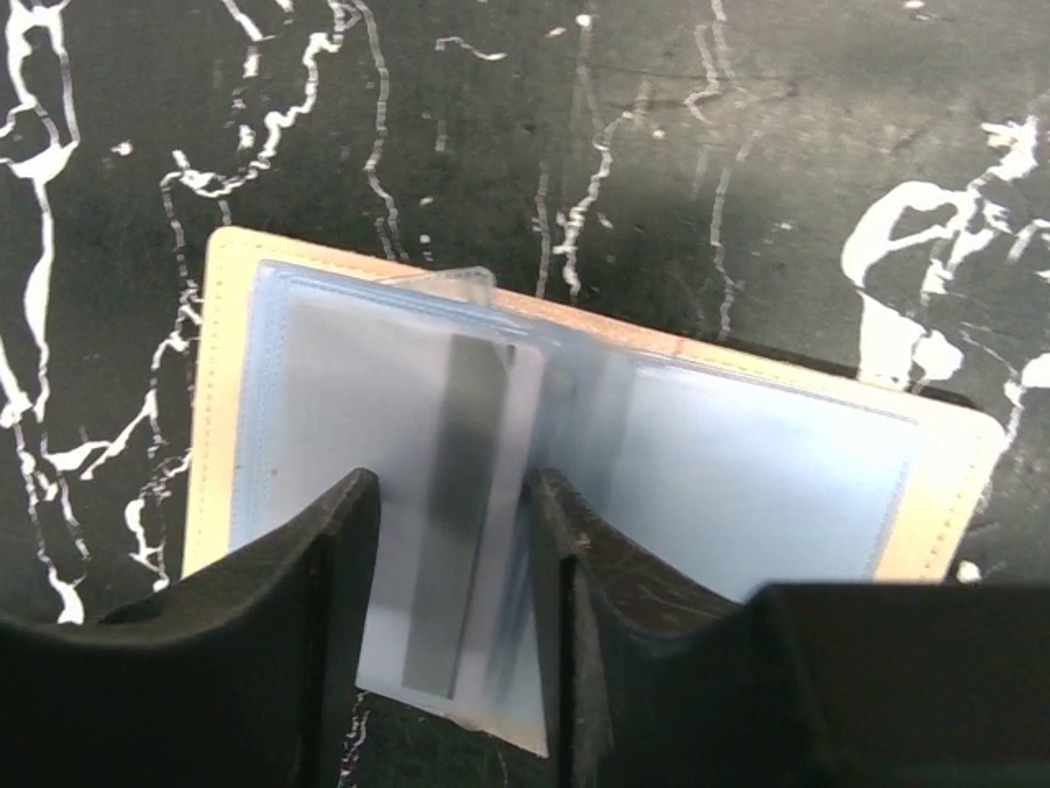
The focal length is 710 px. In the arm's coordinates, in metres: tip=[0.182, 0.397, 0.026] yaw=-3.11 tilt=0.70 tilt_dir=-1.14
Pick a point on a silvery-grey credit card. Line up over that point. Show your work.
Silvery-grey credit card: at (478, 412)
Where the gripper would land: (459, 476)
Gap right in the image ≈ 0.004 m
Gap up in the image ≈ 0.015 m
Image right, in the arm's axes = (cos(yaw), sin(yaw)) = (cos(-3.11), sin(-3.11)) = (-1.000, -0.032)
Image up, in the arm's axes = (-sin(yaw), cos(yaw)) = (0.032, -1.000)
Move = gap right × image right + gap up × image up = 0.004 × (-1.000, -0.032) + 0.015 × (0.032, -1.000) = (-0.004, -0.015) m
New position = tip + move = (0.182, 0.397) + (-0.004, -0.015) = (0.178, 0.382) m
Length of the move = √((-0.004)² + (-0.015)²) = 0.016 m
Lined up already (within 0.02 m)? 0.016 < 0.02, so yes
